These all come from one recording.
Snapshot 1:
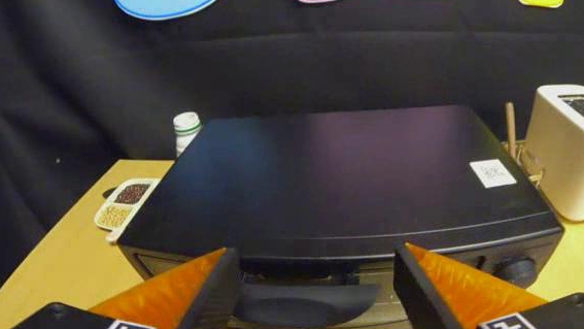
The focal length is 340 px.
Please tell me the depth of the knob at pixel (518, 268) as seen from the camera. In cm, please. 19.0
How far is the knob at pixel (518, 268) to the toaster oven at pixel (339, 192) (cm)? 15.1
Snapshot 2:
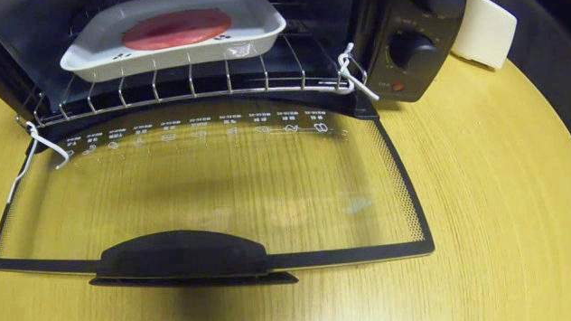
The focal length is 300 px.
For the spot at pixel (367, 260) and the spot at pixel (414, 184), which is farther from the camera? spot at pixel (414, 184)
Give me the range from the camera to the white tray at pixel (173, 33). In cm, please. 18.1
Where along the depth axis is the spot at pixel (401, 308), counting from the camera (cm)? 16.9
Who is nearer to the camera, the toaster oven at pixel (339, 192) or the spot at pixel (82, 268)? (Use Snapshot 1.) toaster oven at pixel (339, 192)
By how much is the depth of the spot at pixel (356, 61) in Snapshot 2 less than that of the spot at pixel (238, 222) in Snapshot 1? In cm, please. 3.2
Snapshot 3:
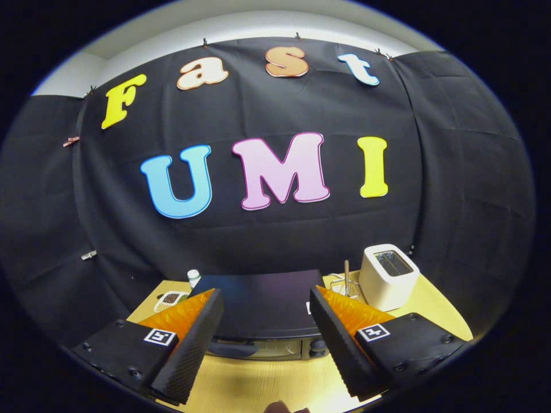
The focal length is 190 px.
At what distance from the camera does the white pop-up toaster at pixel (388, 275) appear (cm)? 40.4
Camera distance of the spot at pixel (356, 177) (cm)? 78.4
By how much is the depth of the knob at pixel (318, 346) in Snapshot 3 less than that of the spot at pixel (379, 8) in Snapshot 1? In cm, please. 32.3
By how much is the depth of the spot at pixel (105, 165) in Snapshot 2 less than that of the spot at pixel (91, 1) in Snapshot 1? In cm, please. 39.1
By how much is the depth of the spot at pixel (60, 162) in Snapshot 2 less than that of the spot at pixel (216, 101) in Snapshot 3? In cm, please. 47.9
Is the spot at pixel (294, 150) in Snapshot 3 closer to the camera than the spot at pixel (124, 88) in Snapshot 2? nope
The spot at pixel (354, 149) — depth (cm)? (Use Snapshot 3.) 75.4
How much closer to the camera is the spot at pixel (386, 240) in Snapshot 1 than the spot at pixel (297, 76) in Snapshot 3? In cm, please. 45.7
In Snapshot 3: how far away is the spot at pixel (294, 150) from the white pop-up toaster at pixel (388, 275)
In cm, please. 62.8
